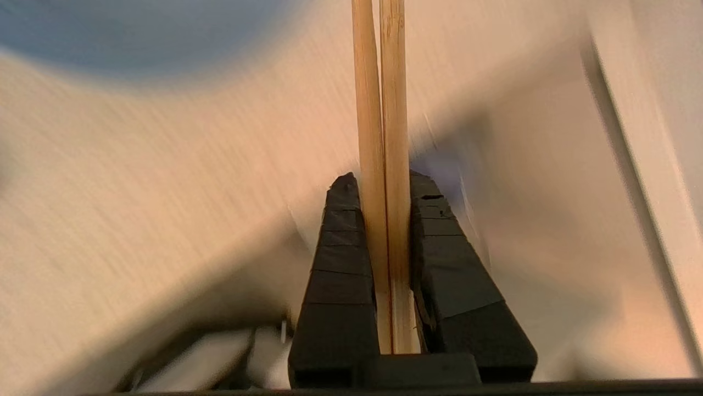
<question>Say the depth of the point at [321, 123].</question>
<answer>roughly 23.9 cm</answer>
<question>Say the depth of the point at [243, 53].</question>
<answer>roughly 22.0 cm</answer>
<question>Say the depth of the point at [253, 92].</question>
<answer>roughly 22.4 cm</answer>
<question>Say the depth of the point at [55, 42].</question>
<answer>roughly 18.4 cm</answer>
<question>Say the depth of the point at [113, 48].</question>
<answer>roughly 19.4 cm</answer>
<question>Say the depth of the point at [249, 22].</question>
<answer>roughly 21.9 cm</answer>
